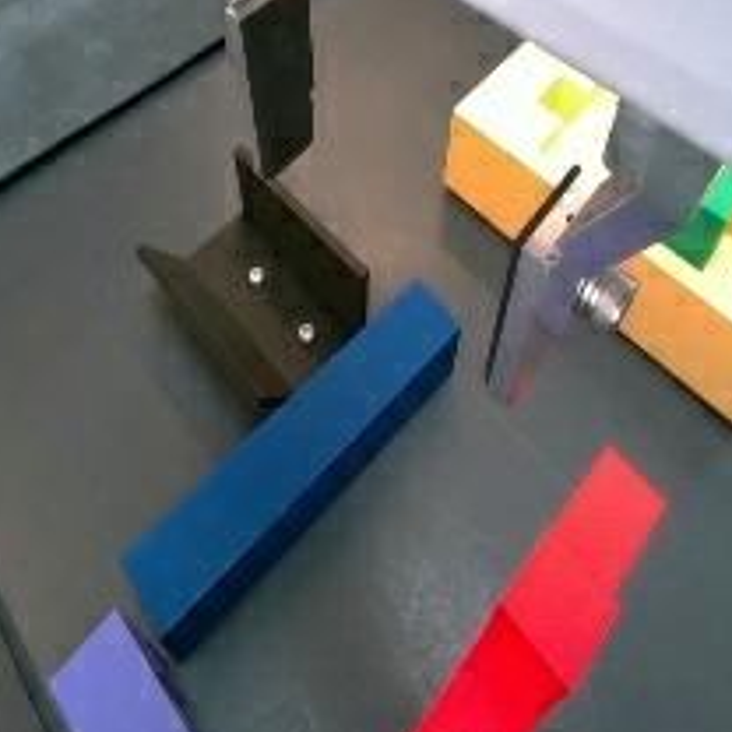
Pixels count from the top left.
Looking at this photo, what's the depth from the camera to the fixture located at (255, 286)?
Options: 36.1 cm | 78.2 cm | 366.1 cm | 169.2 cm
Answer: 36.1 cm
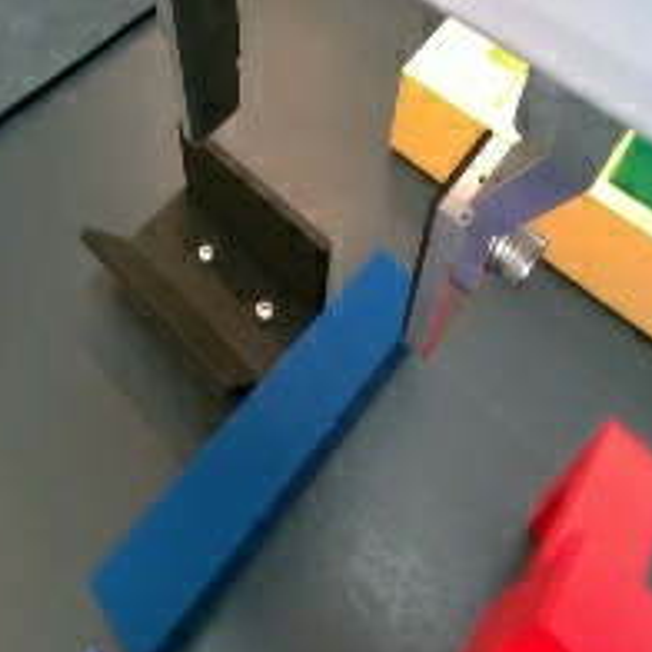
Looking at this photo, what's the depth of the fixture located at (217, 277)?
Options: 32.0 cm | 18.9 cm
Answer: 32.0 cm
